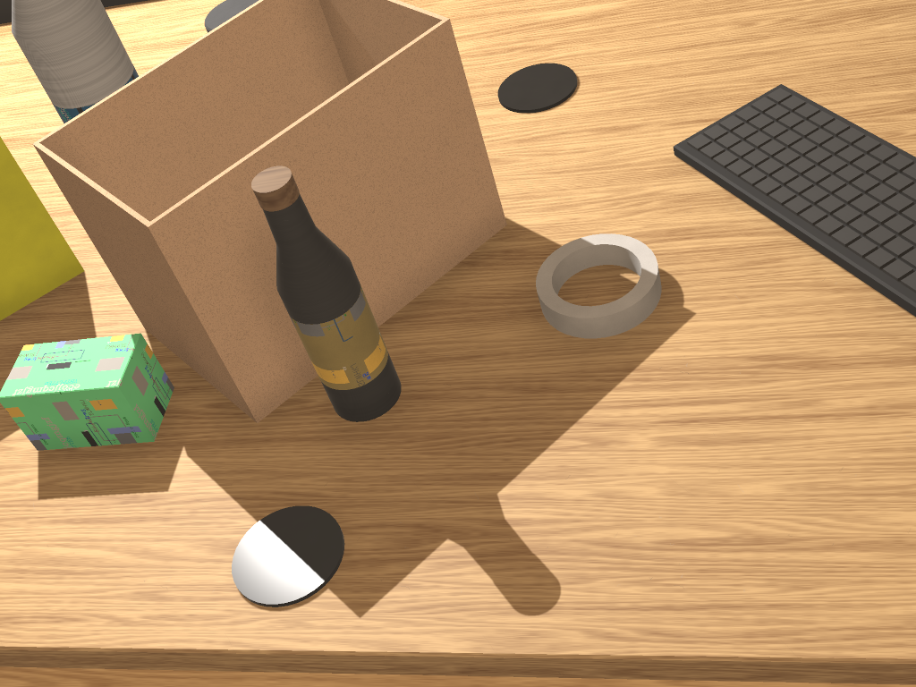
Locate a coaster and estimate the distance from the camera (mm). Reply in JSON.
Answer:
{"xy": [288, 556], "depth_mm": 875}

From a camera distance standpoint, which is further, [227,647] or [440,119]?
[440,119]

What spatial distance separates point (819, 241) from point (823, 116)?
16.6 cm

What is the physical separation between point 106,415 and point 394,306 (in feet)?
0.868

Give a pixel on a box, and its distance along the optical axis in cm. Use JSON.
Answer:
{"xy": [88, 393], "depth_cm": 96.5}

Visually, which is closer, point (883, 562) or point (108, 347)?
point (883, 562)

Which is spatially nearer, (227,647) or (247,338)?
(227,647)

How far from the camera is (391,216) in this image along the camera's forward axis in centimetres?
99.2

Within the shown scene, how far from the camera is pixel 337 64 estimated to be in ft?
3.716

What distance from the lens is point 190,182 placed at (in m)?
1.079

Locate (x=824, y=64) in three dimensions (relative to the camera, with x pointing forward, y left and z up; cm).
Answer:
(114.8, -36.1, 27.5)

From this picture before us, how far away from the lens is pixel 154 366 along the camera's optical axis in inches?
39.96

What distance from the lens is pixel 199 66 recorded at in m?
1.034

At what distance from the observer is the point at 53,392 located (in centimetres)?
97.0

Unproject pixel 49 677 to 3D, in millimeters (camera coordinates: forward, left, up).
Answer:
(1881, 659, -539)

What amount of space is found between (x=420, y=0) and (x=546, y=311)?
0.622m

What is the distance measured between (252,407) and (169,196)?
0.229 metres

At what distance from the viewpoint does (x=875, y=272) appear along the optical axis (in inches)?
36.17

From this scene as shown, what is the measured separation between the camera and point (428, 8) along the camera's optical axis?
1423 millimetres
